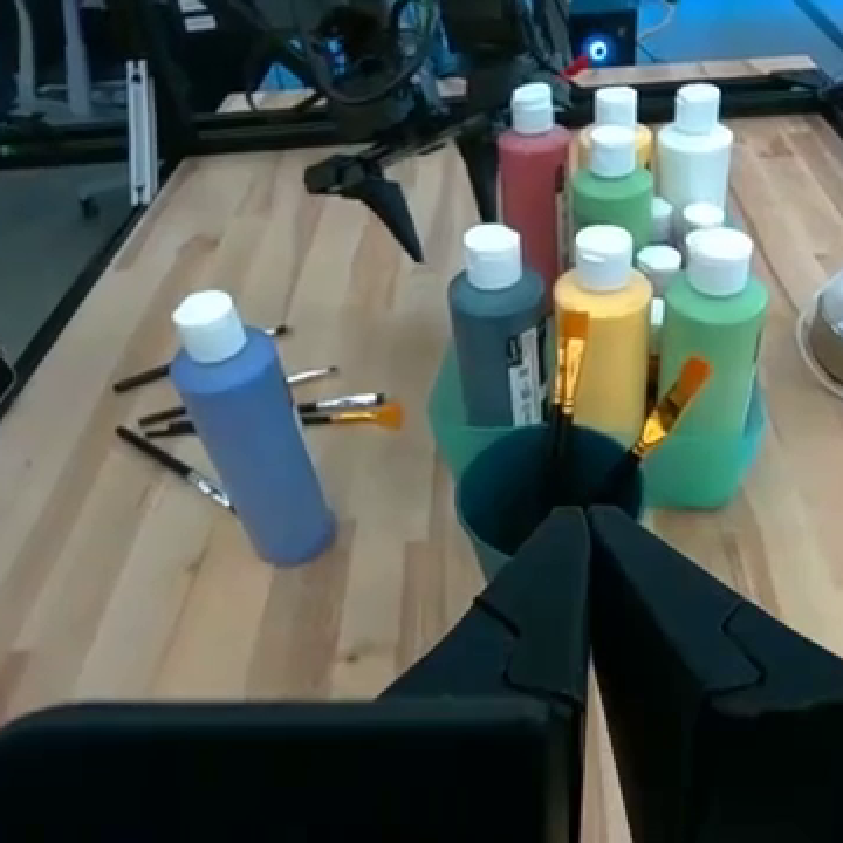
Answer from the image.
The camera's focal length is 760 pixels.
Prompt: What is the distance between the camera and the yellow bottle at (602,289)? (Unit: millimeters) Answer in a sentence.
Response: The distance from the camera to the yellow bottle at (602,289) is 364 millimeters.

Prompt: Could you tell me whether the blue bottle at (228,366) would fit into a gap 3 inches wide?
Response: Yes.

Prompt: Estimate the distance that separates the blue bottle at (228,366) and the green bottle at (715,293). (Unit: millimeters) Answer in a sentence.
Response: The distance from the blue bottle at (228,366) to the green bottle at (715,293) is 227 millimeters.

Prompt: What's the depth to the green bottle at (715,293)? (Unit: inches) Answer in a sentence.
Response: The camera sees the green bottle at (715,293) at a depth of 14.0 inches.

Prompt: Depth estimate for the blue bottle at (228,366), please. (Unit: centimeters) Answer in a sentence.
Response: Along the camera's viewing axis, the blue bottle at (228,366) is 34.5 centimeters out.

